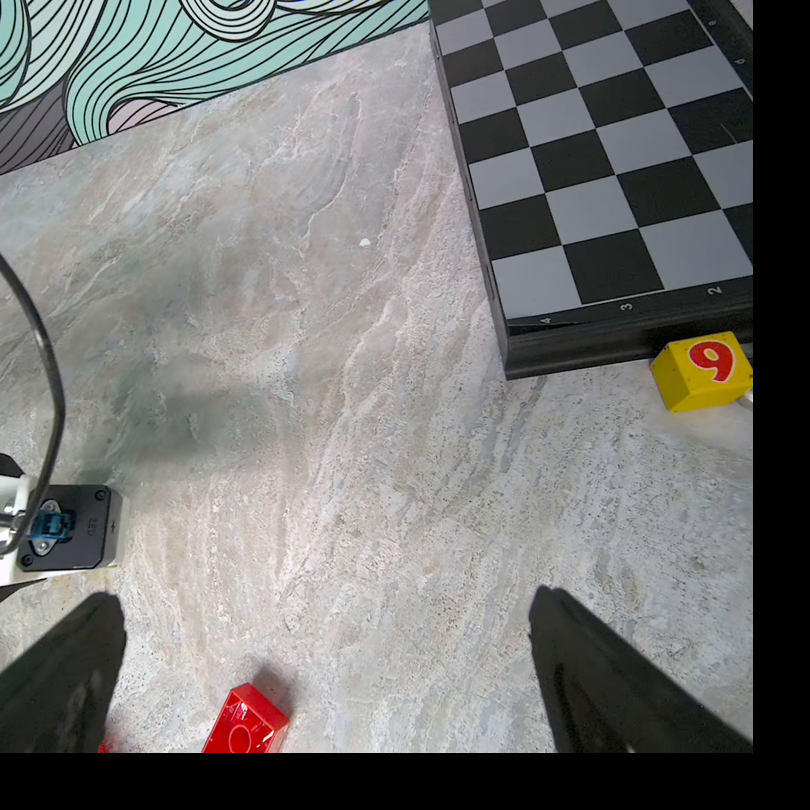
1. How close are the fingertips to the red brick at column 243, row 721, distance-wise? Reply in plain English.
The red brick at column 243, row 721 lies roughly 18.8 centimetres from the fingertips.
